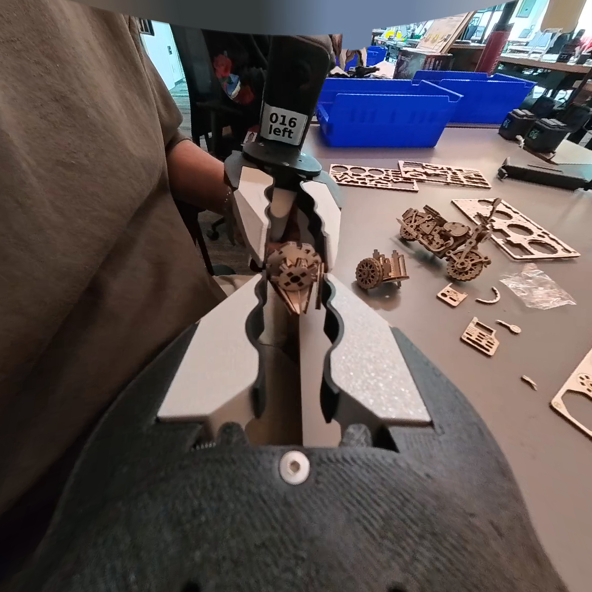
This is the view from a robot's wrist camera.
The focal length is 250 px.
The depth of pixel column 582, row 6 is 163.0 centimeters.
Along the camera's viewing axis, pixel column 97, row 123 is 15.5 centimeters out.
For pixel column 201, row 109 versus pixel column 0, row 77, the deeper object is pixel column 201, row 109.
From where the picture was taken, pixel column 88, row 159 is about 15.1 centimeters away.
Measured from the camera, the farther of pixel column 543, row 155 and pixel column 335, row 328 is pixel column 543, row 155.
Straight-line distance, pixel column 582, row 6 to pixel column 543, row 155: 227.2 centimeters.
